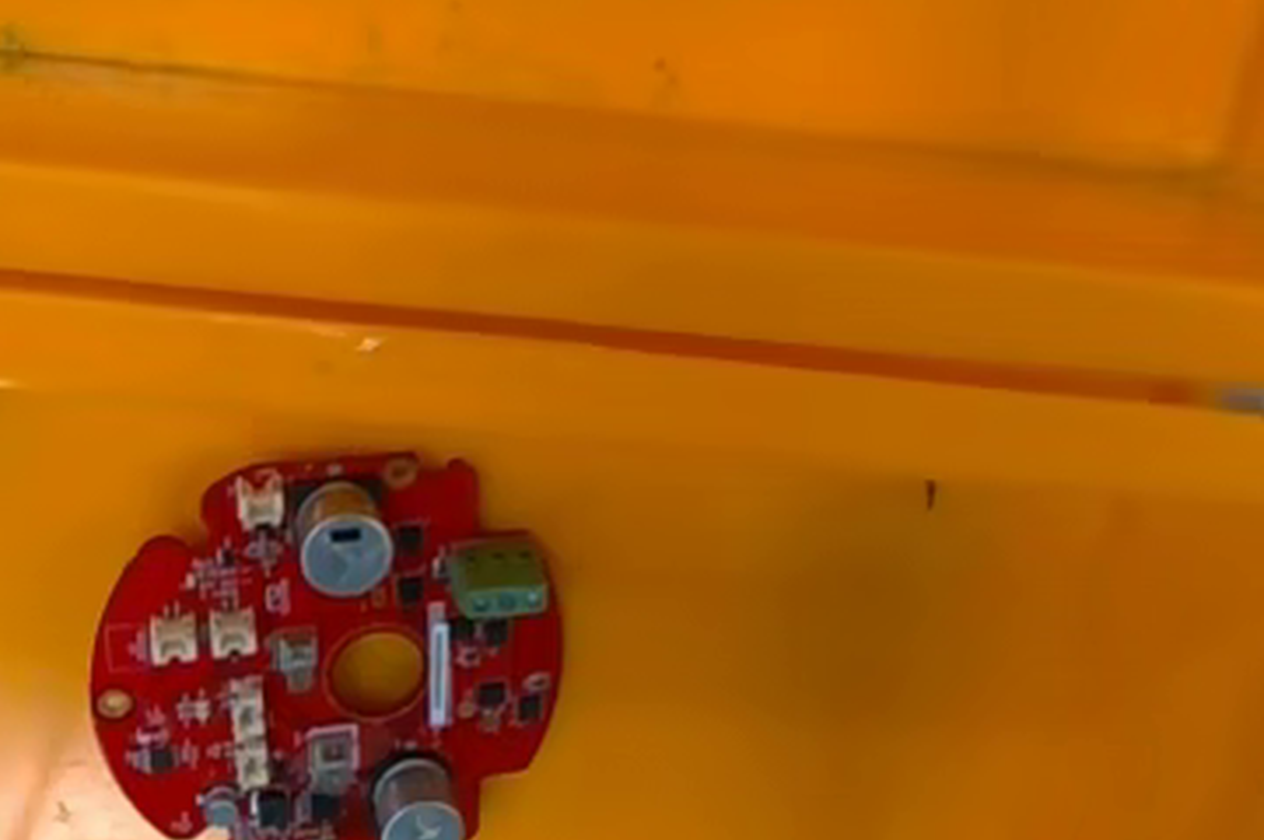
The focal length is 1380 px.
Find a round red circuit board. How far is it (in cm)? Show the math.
Position in the image: (243, 691)
Edge pixels: (92, 711), (558, 630)
Span in pixels = √((558 − 92)² + (711 − 630)²) = 473 px
True span ≈ 9.1 cm
Depth = focal length × true span / span in pixels = 1380 × 9.1 / 473 = 26.5 cm
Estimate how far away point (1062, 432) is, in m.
0.201
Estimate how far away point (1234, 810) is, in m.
0.237
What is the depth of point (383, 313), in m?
0.191
